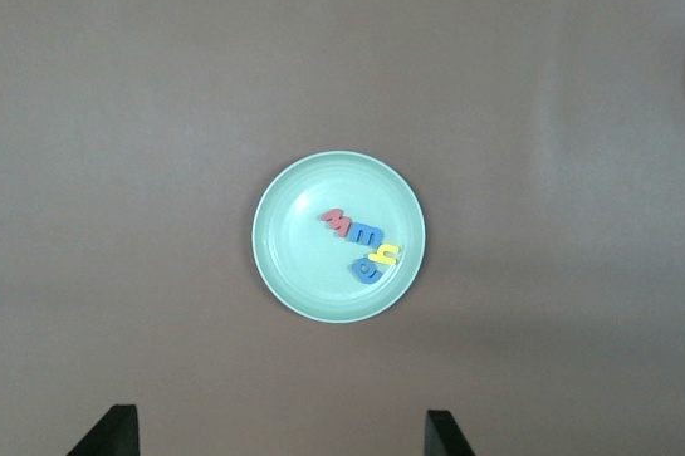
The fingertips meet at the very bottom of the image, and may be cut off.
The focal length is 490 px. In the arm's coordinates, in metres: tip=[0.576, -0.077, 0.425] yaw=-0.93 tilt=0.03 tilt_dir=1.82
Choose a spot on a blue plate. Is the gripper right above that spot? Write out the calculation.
Blue plate: at (316, 266)
Going straight down, the gripper lands at: (316, 275)
Error right in the picture ≈ 0.000 m
Error up in the picture ≈ 0.010 m
Picture right, in the arm's axes = (cos(yaw), sin(yaw)) = (cos(-0.93), sin(-0.93)) = (0.598, -0.802)
Picture up, in the arm's axes = (-sin(yaw), cos(yaw)) = (0.802, 0.598)
Move = error right × picture right + error up × picture up = 0.000 × (0.598, -0.802) + 0.010 × (0.802, 0.598) = (0.008, 0.006) m
Target = tip + move = (0.576, -0.077) + (0.008, 0.006) = (0.584, -0.071) m
Length of the move = √(0.008² + 0.006²) = 0.010 m
Lined up (within 0.02 m)? 0.010 < 0.02, so yes
